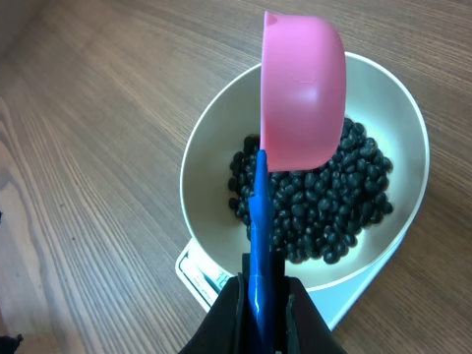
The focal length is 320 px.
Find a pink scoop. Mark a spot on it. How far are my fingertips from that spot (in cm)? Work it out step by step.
Where the fingertips would meet: pixel (265, 293), depth ≈ 9.5 cm
Pink scoop: pixel (303, 63), depth ≈ 13.3 cm
Forward = object depth − fingertip depth = 13.3 − 9.5 = 3.8 cm
Right of the fingertips ≈ 1.6 cm
Down from the fingertips ≈ -8.2 cm
Distance = √(forward² + right² + down²) = √(3.8² + 1.6² + (-8.2)²) = 9.2 cm
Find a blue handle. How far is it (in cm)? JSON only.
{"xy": [262, 296], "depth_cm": 7.7}
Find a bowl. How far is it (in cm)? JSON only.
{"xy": [382, 106], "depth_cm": 22.3}
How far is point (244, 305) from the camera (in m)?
0.078
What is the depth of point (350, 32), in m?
0.345
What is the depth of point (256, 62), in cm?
38.4
